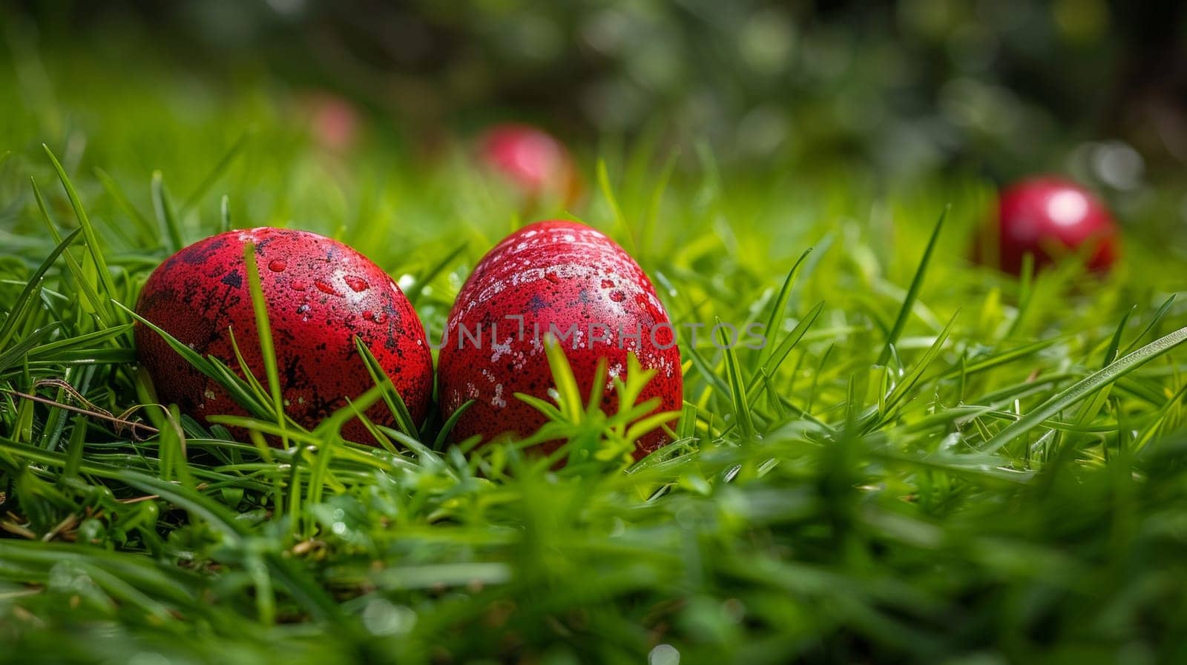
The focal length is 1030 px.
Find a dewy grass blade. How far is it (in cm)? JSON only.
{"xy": [84, 225], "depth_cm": 20.8}
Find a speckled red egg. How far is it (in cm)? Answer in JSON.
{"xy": [297, 318], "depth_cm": 19.9}
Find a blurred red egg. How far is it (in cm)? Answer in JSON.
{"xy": [1050, 227], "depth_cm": 38.0}
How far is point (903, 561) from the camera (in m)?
0.165
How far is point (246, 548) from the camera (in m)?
0.167
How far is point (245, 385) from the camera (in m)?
0.200
